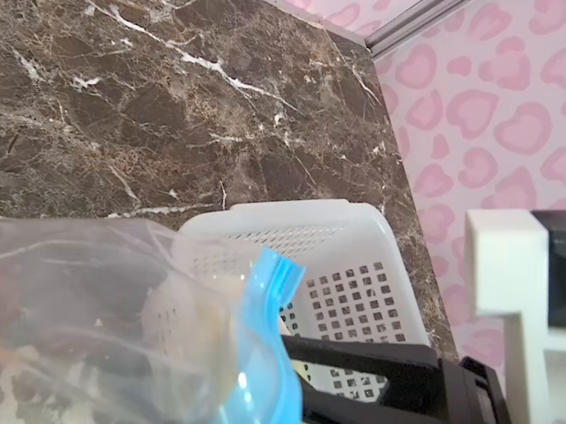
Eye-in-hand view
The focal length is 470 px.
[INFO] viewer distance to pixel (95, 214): 35.1 cm
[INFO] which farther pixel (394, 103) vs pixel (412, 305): Pixel (394, 103)
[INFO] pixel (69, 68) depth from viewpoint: 36.8 cm
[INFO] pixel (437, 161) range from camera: 84.0 cm
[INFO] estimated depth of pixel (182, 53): 47.9 cm
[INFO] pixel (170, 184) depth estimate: 41.6 cm
